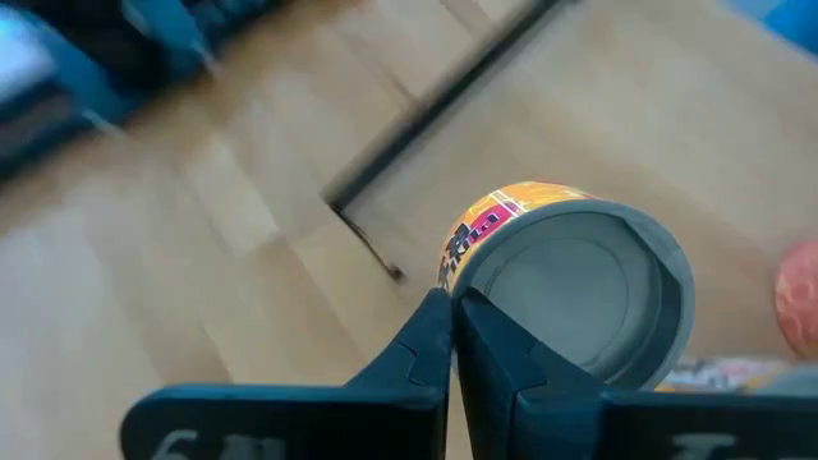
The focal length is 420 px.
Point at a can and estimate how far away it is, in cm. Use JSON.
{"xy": [569, 257], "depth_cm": 11.3}
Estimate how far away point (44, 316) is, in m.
0.339
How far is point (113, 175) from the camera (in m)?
0.369
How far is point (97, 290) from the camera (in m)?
0.342
